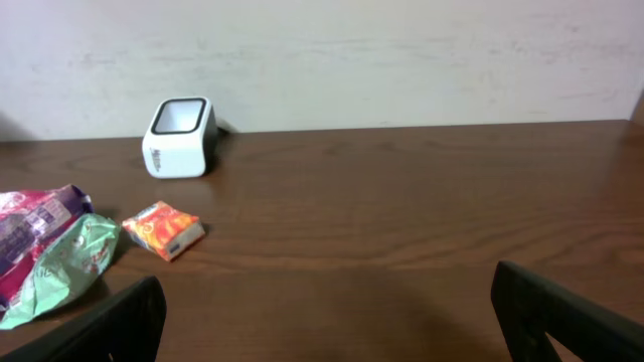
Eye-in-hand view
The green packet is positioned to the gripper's left.
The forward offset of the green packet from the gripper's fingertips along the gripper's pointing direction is 17.3 cm.
